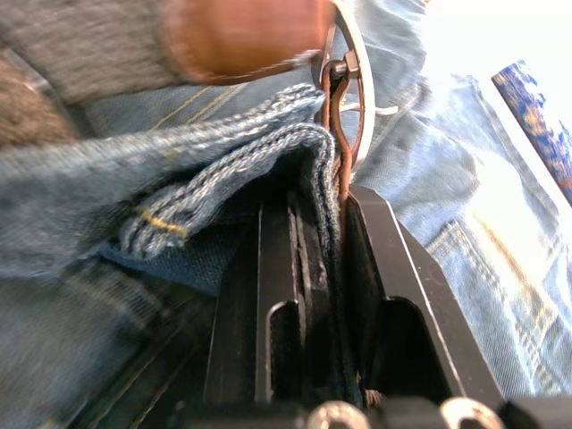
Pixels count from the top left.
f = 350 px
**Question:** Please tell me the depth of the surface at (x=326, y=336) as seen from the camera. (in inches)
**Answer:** Estimated at 2.5 in.

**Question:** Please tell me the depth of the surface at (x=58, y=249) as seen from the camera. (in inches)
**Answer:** Estimated at 2.5 in.

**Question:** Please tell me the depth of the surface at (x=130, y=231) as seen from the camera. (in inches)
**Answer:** Estimated at 2.5 in.

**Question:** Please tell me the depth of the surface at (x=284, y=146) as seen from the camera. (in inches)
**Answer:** Estimated at 2.7 in.

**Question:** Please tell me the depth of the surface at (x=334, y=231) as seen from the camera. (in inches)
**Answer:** Estimated at 2.9 in.

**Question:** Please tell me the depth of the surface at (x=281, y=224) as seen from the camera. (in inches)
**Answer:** Estimated at 2.7 in.

